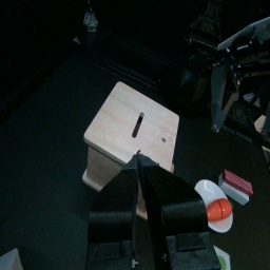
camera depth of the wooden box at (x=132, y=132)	29.4 cm.
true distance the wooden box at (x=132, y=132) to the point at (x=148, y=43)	49.3 cm.
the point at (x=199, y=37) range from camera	48.6 cm.
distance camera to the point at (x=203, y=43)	47.9 cm.
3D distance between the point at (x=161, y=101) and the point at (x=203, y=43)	17.7 cm.
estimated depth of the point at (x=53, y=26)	46.9 cm.
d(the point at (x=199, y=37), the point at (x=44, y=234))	52.9 cm.
